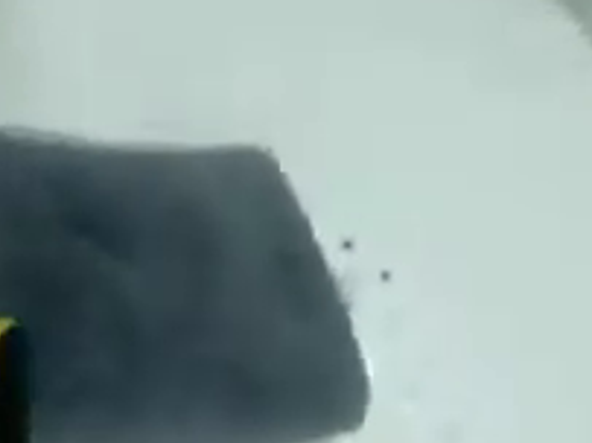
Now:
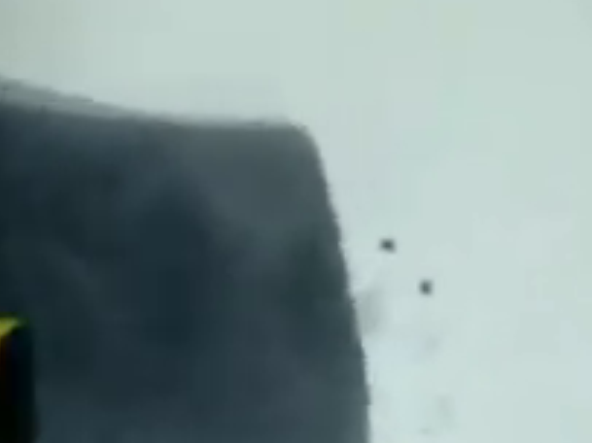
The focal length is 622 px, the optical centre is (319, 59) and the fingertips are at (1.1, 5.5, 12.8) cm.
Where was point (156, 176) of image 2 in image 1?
[154, 196]
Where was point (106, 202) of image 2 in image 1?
[120, 214]
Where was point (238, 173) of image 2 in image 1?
[221, 190]
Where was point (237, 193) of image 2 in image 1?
[223, 207]
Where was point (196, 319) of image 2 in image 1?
[203, 311]
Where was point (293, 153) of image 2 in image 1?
[262, 171]
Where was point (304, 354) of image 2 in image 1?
[298, 335]
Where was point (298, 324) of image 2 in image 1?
[291, 311]
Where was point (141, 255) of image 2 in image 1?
[155, 254]
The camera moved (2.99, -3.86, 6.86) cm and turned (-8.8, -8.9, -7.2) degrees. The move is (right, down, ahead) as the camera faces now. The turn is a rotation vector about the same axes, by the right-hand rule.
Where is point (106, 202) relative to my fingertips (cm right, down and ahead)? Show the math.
In image 1: (120, 214)
Lens distortion: large, but it has little effect on this depth
With the camera's turn undone = (120, 214) rotated by (8.8, 8.9, 7.2) degrees = (215, 93)
Parallax in x = 215 − 106 = 109 px
Pixels from centre = 215 − 319 = -104 px
Depth = (focal length × move right − pixels from centre × move ahead) ÷ parallax = (622 × 2.99 − (-104) × 6.86) ÷ 109 = (1859.78 − (-713.44)) ÷ 109 = 2573.22 ÷ 109 = 23.6 cm
Right of the camera ≈ -8.6 cm
Down from the camera ≈ 5.8 cm
Offset = (right, down, depth) − fingertips = (-8.6, 5.8, 23.6) − (1.1, 5.5, 12.8) = (-9.7, 0.3, 10.8) cm
Between the fingers? no
